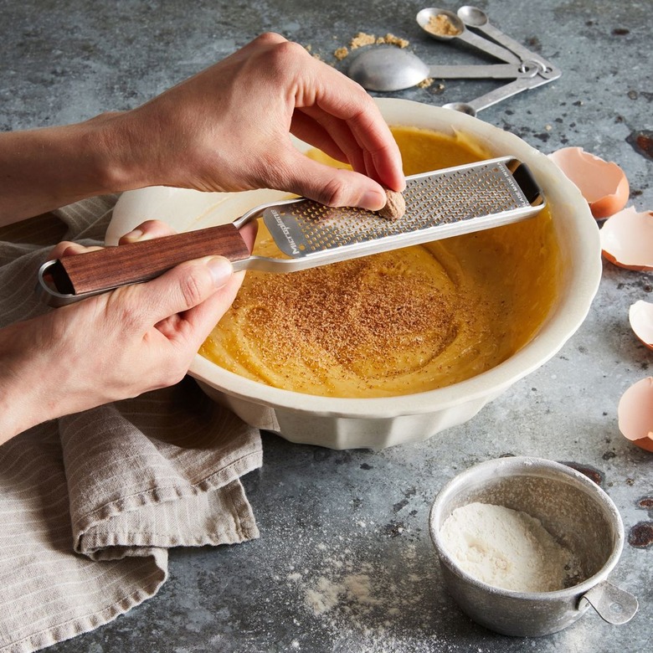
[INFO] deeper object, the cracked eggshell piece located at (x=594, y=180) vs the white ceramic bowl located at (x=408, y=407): the cracked eggshell piece
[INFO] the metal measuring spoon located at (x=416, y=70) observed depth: 965 mm
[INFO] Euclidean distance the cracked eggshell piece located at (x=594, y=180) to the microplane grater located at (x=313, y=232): 246 mm
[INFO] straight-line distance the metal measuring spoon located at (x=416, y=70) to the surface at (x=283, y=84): 287 mm
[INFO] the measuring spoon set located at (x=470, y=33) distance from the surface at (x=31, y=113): 331 mm
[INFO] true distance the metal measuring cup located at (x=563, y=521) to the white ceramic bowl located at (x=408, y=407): 100 mm
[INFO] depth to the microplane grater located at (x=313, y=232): 711 mm
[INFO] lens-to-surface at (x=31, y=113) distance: 958 mm
